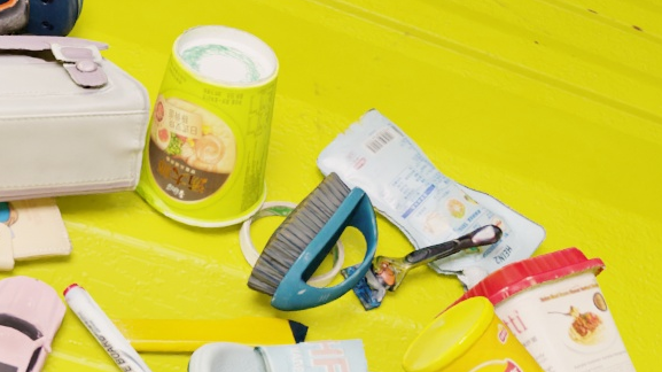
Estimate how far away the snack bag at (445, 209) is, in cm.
91.1
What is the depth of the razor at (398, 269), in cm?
85.2
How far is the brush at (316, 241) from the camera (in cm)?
79.8
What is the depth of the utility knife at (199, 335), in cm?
75.9
